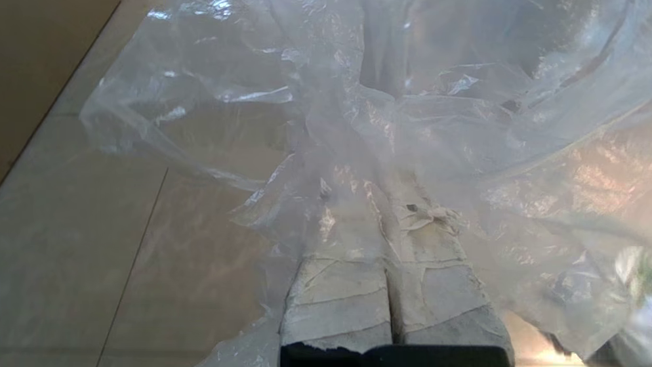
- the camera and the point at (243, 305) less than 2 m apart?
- Yes.
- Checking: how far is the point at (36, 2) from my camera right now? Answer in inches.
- 44 in.
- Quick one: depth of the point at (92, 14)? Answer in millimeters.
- 1335 mm.
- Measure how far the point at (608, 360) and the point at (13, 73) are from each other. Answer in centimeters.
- 137 cm.
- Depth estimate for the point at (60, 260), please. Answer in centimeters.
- 88 cm.
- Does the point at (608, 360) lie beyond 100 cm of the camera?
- No.
